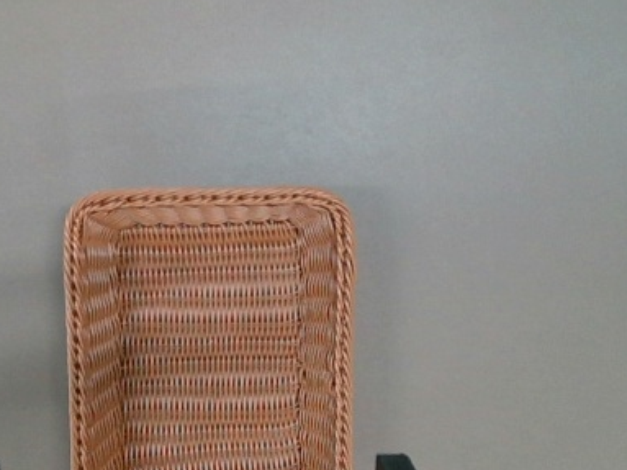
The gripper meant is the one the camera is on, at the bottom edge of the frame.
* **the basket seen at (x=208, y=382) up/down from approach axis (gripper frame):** 125 mm down
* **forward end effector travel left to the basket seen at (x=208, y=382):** 416 mm
